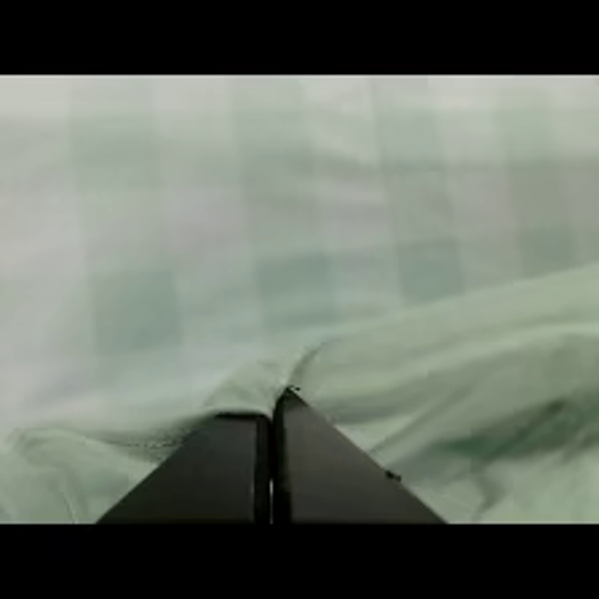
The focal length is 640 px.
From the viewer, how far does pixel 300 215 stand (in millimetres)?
314

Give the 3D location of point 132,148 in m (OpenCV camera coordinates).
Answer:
(-0.067, -0.073, 0.292)

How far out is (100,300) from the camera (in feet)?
0.920

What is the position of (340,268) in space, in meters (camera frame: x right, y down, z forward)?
(0.030, -0.020, 0.317)

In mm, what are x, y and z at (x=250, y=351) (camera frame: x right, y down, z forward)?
(-14, 20, 299)

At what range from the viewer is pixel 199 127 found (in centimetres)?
30.4

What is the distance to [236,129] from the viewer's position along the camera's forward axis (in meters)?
0.309

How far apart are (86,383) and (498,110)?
263 mm

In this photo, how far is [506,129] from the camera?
0.359 m

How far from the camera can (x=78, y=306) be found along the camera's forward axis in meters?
0.278

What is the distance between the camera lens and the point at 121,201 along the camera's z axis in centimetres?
28.8

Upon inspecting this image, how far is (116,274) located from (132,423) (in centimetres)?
6.6

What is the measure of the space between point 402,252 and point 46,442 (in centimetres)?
19.1

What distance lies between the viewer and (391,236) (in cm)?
32.8

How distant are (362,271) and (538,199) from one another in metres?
0.119

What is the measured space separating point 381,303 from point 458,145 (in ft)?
0.330

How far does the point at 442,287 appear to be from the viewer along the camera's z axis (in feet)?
1.097

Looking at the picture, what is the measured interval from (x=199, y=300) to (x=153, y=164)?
0.066 m
